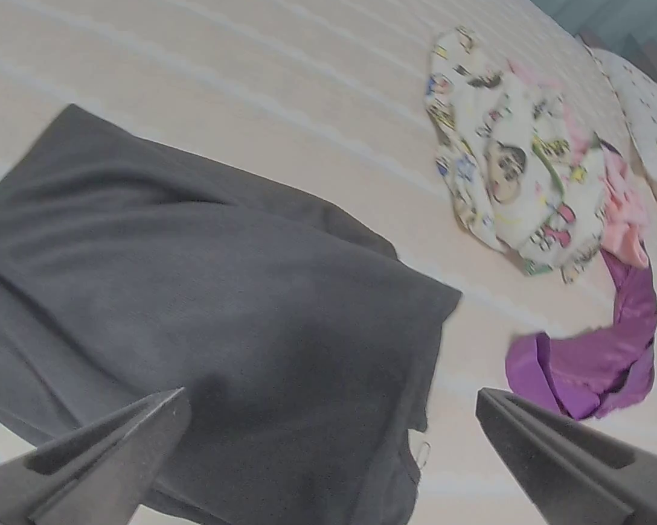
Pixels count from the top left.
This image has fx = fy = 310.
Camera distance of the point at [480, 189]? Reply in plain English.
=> The depth is 25 cm.
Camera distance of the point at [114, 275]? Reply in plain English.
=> The depth is 15 cm.
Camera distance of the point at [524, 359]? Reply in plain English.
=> The depth is 23 cm.
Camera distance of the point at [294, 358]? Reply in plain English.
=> The depth is 17 cm.
